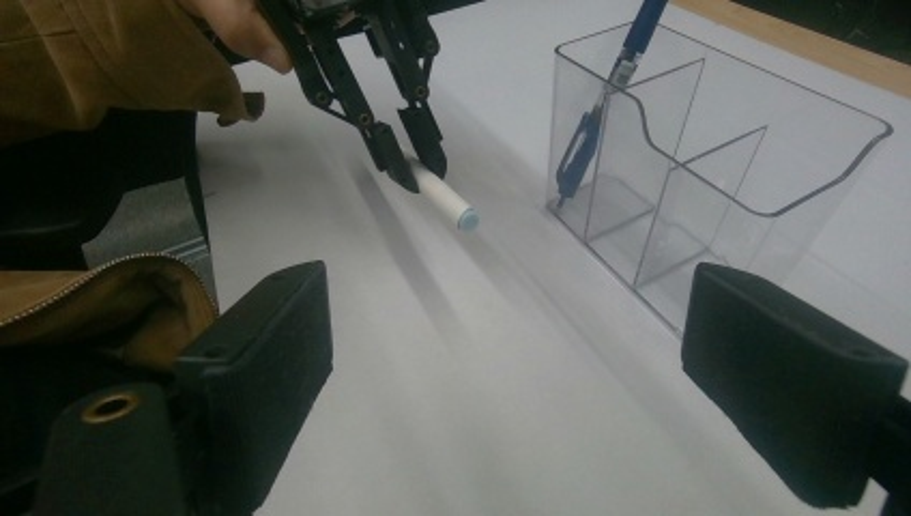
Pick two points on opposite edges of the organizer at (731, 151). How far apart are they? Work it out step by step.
Actual size ≈ 11.9 cm
Edge pixels: (636, 294), (737, 59)
Size in the image = √((737 − 636)² + (294 − 59)²) = 256 px
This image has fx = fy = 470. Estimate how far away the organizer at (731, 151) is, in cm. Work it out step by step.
Depth = focal length × actual size ÷ size in the image = 470 × 11.9 ÷ 256 = 21.8 cm
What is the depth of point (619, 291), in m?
0.252
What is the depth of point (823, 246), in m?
0.262
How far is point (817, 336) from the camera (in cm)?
6.5
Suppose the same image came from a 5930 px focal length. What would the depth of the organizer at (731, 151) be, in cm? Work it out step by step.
Depth = focal length × actual size ÷ size in the image = 5930 × 11.9 ÷ 256 = 275.7 cm
